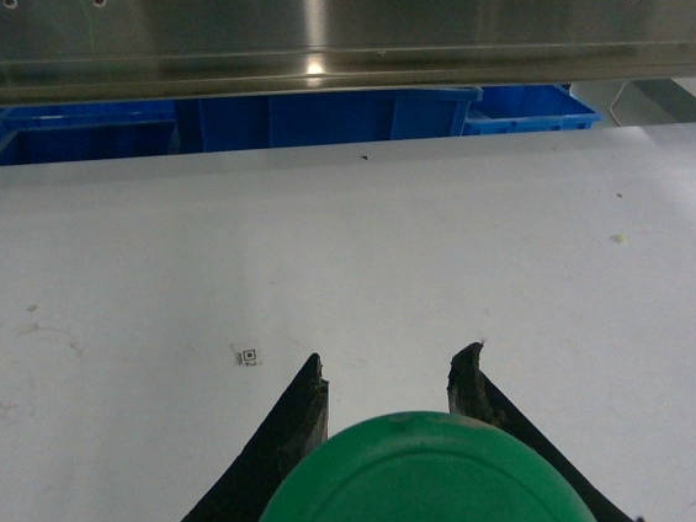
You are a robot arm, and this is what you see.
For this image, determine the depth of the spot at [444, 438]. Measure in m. About 0.072m.
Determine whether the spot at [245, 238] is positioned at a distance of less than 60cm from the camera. Yep.
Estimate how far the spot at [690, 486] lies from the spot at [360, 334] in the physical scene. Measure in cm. About 20.8cm.
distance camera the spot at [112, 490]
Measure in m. About 0.260m.
